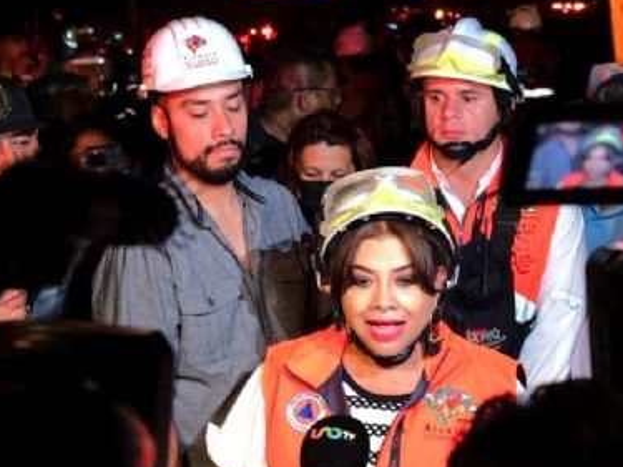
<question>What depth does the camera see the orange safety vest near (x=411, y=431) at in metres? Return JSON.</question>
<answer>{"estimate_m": 2.12}</answer>
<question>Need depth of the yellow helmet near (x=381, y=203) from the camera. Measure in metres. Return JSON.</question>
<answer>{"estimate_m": 2.30}</answer>
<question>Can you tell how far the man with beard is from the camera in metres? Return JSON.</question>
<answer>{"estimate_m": 2.55}</answer>
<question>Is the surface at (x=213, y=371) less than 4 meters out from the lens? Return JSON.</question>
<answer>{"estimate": true}</answer>
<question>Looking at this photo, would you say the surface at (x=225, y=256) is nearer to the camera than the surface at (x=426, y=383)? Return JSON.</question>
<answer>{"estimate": false}</answer>
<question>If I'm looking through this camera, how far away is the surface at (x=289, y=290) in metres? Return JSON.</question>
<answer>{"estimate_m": 2.68}</answer>
